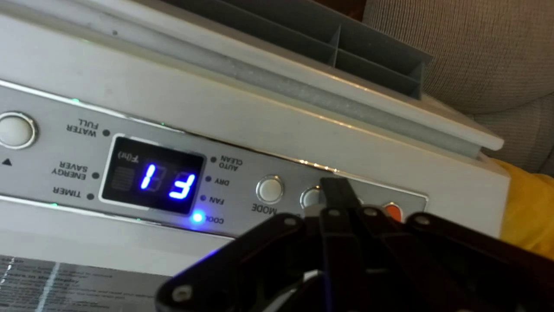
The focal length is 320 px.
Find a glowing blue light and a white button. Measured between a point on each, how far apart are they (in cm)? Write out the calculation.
Glowing blue light: pixel (150, 170), depth ~ 15.1 cm
White button: pixel (270, 187), depth ~ 16.8 cm
Difference across the image ~ 5.7 cm
Depth difference = 16.8 - 15.1 = 1.7 cm
Straight-line distance = sqrt(difference across the image**2 + depth difference**2) = sqrt(5.7**2 + 1.7**2) = 5.9 cm
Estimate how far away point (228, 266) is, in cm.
9.6
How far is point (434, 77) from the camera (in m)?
0.552
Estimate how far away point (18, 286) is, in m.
0.181
